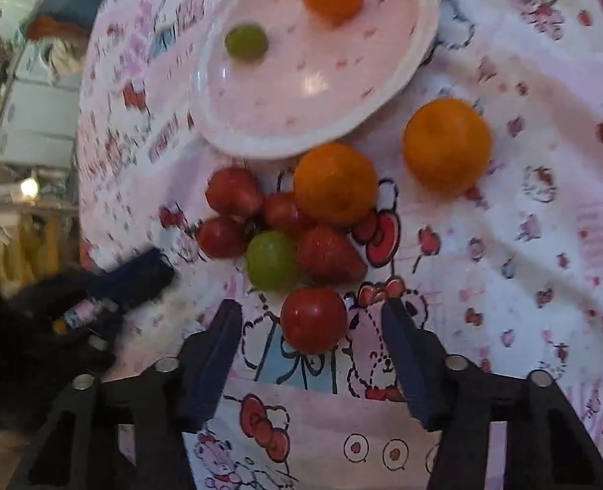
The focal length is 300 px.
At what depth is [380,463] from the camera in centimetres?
12.5

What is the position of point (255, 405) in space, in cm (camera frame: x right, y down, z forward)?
(-2.9, 10.1, 17.2)

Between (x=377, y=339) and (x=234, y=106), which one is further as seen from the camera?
(x=234, y=106)

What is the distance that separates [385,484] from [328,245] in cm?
13.4

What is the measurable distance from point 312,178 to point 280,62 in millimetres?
118

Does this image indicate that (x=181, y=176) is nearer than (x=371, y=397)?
No

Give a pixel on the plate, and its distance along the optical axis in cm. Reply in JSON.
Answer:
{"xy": [224, 136], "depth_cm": 19.1}

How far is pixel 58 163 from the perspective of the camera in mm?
1777

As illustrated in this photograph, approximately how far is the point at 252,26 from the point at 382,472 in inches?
11.87

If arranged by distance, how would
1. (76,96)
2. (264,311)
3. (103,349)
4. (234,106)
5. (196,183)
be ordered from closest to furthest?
(103,349), (264,311), (234,106), (196,183), (76,96)

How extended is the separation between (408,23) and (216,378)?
19.8 centimetres

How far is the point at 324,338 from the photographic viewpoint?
137 mm

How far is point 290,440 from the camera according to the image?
0.158 meters

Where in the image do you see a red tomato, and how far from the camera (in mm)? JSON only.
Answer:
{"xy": [313, 319], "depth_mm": 136}

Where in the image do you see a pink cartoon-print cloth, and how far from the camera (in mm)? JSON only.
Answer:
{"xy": [571, 221], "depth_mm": 94}

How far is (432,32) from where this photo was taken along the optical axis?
115 millimetres

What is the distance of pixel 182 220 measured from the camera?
0.238m

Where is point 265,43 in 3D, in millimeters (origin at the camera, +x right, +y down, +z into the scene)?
(-29, -154, 196)

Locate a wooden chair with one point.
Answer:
[28, 235]

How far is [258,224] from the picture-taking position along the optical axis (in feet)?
0.602

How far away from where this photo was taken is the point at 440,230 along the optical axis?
0.434ft
